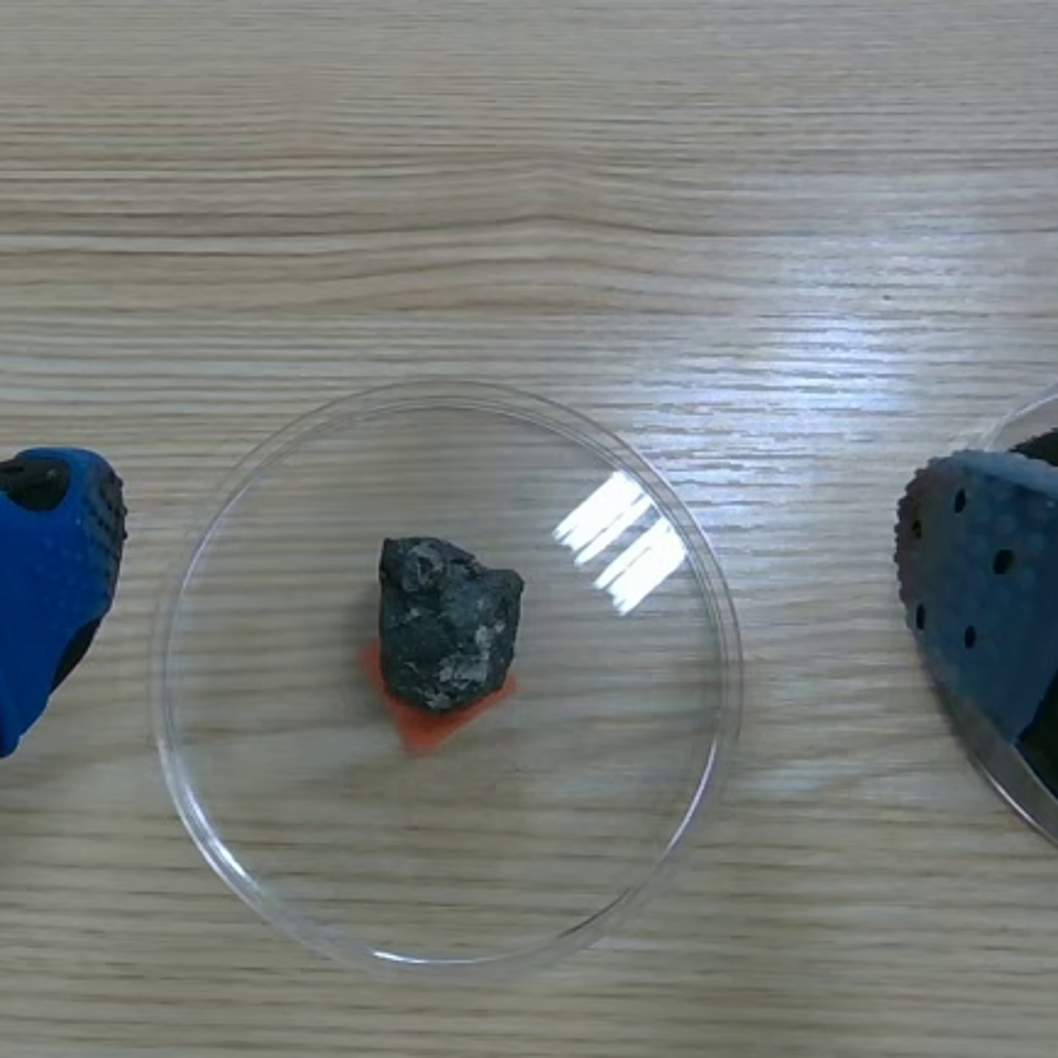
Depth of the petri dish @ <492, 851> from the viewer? 6.1 inches
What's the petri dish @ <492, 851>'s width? 3.9 inches
